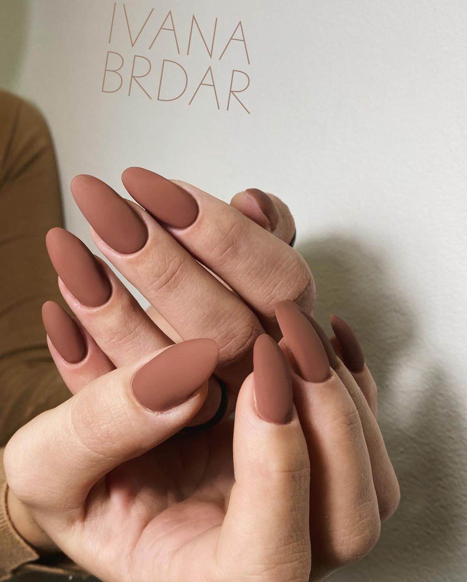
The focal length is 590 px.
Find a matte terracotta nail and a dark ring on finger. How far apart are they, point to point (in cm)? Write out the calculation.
Matte terracotta nail: pixel (272, 382), depth ~ 13.4 cm
Dark ring on finger: pixel (217, 414), depth ~ 18.4 cm
Difference in the image plane ~ 2.3 cm
Depth difference = 18.4 - 13.4 = 5.0 cm
Total distance = sqrt(difference in the image plane**2 + depth difference**2) = sqrt(2.3**2 + 5.0**2) = 5.5 cm
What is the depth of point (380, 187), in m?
0.20
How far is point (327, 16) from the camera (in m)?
0.21
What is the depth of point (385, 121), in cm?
20.0
